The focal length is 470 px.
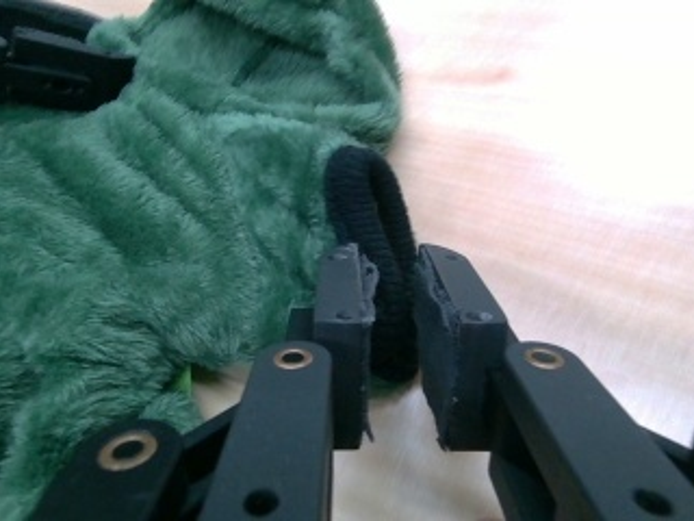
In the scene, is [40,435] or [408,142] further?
[408,142]

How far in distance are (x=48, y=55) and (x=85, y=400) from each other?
11.5 centimetres

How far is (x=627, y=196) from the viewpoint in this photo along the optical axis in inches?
5.07

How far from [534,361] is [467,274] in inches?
0.85

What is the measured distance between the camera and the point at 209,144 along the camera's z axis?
0.450ft

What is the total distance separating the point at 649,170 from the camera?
0.13 m

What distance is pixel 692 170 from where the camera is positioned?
12.9cm

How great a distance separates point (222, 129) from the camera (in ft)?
0.47

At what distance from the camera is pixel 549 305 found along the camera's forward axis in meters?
0.12

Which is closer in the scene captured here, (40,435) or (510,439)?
(510,439)

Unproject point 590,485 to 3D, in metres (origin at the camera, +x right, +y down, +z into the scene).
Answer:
(0.026, 0.024, 0.049)

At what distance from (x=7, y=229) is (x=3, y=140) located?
0.04 metres

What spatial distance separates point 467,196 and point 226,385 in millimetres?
85

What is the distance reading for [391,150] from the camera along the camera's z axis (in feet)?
0.51

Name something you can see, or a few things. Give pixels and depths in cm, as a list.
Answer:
- black cuff (378, 233): 10.2 cm

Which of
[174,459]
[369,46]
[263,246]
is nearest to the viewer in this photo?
[174,459]

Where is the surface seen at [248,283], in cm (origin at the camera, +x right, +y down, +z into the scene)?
(-2.4, 0.6, 11.4)

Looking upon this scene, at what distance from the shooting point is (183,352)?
109 mm
